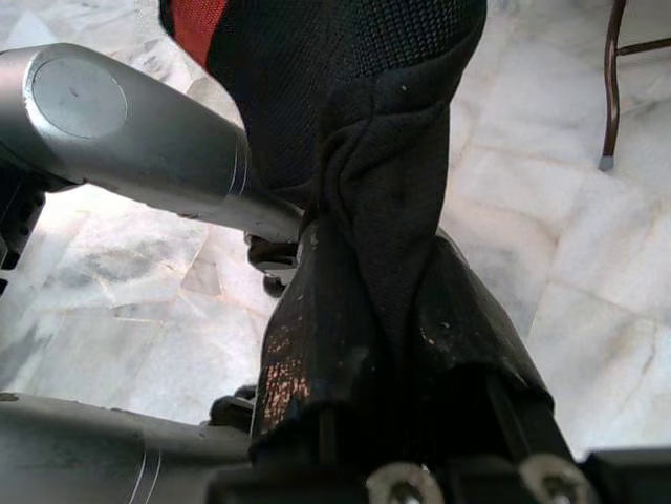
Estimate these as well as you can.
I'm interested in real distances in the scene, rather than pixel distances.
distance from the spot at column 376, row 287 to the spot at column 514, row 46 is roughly 1160 mm
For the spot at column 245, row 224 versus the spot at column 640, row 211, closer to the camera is the spot at column 245, row 224.
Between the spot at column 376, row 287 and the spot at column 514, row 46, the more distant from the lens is the spot at column 514, row 46.
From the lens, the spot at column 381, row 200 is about 66 mm away.
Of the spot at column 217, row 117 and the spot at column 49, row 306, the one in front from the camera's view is the spot at column 217, row 117.
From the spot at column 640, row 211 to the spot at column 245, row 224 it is 803 mm.
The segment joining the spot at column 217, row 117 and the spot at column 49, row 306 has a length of 869 mm.
